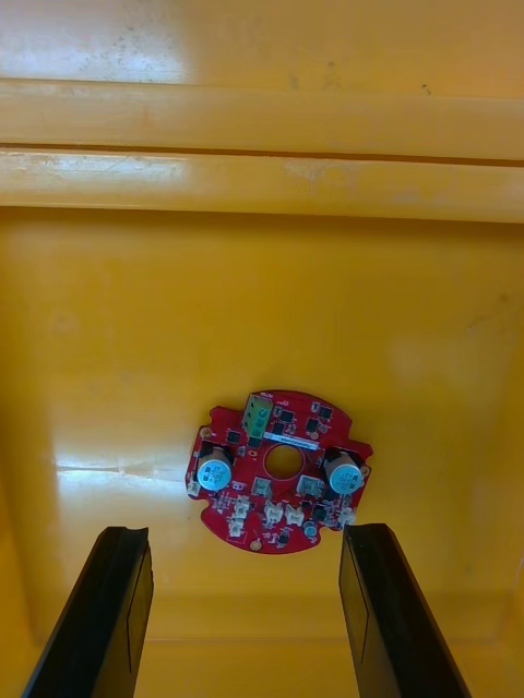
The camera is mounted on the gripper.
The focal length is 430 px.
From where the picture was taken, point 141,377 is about 0.208 meters away.
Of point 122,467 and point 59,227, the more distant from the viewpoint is point 122,467.
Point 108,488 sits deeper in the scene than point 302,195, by 0.111 meters.
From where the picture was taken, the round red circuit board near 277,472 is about 0.222 meters away.
